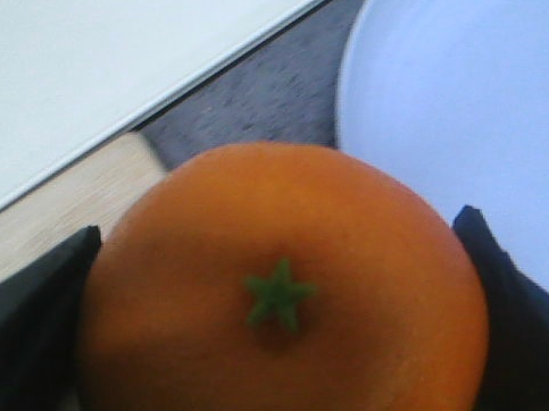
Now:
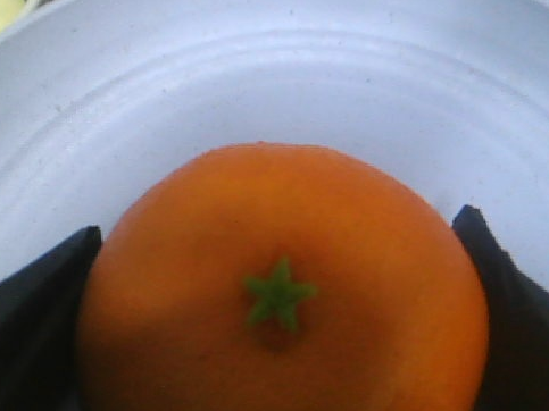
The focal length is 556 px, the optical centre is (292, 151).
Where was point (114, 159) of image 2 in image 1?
[483, 9]
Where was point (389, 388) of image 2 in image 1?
moved
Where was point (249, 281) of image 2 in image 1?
moved
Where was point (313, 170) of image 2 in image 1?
moved
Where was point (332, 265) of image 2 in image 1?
moved
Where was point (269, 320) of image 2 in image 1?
moved
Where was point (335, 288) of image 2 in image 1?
moved
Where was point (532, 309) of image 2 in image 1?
on the gripper
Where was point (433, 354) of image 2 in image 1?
moved
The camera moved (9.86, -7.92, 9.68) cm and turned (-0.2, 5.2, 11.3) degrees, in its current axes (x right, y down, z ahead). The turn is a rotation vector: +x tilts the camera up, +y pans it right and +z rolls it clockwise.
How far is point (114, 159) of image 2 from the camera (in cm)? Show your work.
In image 1: (483, 9)
Lens distortion: small
Without the rotation = (483, 9) rotated by (0.2, -5.2, -11.3) degrees = (398, -19)
Shift in x = 398 − 114 = 284 px
Pixels from centre = 398 − 292 = 106 px
Depth = (focal length × move right − pixels from centre × move ahead) / shift = (556 × 9.86 − 106 × 9.68) / 284 = (5482.16 − 1026.08) / 284 = 4456.08 / 284 = 15.7 cm
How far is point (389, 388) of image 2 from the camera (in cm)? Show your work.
In image 1: it moved, so can't triangulate
Depth ≈ 7.9 cm
